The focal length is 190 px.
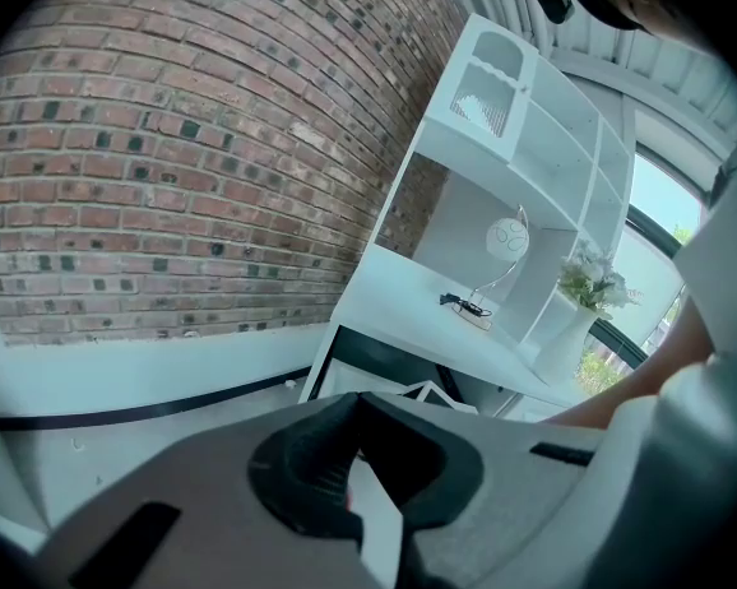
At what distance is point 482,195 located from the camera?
1.132 m

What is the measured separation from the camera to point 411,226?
117.9 centimetres

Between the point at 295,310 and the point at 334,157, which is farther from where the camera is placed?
the point at 295,310

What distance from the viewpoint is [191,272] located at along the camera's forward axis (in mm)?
439

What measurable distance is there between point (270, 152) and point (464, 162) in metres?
0.659

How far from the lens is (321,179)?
0.607 meters

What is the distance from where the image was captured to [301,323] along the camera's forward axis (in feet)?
2.984

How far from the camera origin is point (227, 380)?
0.674m

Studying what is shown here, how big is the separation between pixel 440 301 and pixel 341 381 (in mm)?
433

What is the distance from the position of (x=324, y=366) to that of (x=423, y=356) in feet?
0.585

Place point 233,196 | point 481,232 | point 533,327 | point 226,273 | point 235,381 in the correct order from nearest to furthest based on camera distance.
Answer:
point 233,196, point 226,273, point 533,327, point 235,381, point 481,232

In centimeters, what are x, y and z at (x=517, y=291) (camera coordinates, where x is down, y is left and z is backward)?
(-1.9, -70.2, -79.7)

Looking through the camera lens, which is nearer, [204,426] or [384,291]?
[384,291]

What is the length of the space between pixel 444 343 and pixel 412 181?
0.953m

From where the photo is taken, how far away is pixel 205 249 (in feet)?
1.455

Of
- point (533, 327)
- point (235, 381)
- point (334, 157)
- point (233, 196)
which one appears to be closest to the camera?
point (233, 196)

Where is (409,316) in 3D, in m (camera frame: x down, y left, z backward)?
(0.044, -0.083, -0.379)

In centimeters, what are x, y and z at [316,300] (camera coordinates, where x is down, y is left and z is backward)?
(2.7, 24.9, -90.8)

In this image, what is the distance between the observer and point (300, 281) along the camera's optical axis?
77.5cm

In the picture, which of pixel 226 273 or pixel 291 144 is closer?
pixel 291 144

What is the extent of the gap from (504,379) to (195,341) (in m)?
0.887

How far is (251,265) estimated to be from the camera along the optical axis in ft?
1.908

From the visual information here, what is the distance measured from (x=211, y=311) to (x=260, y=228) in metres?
0.331
